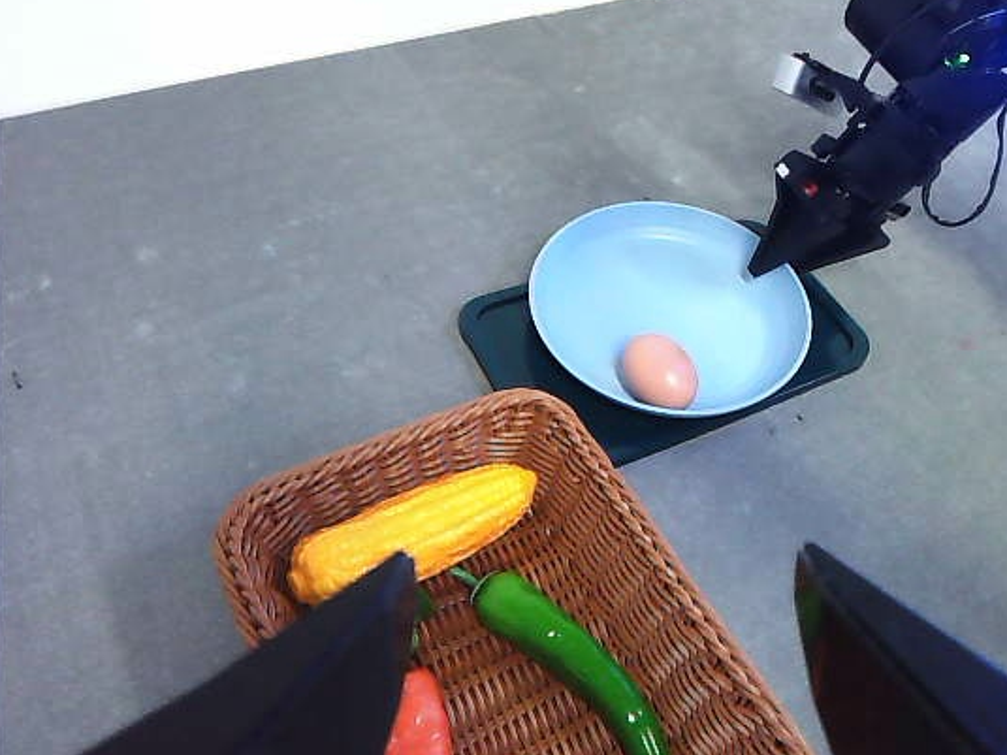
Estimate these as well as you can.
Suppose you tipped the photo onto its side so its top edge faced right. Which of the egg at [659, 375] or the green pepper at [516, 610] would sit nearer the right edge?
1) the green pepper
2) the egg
2

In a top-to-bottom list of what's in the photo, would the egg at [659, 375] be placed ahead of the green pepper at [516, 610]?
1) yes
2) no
1

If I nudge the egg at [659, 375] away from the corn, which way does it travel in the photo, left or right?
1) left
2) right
2

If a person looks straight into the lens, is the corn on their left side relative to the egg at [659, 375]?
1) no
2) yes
1

